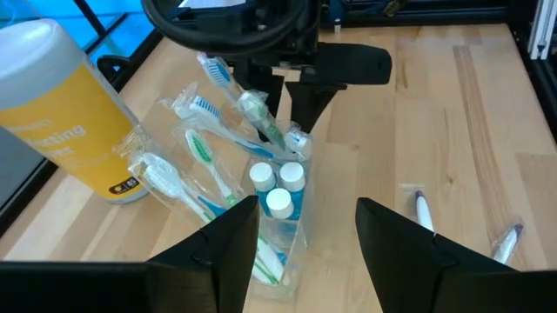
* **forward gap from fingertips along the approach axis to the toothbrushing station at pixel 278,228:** 12.2 centimetres.
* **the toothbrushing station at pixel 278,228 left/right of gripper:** Left.
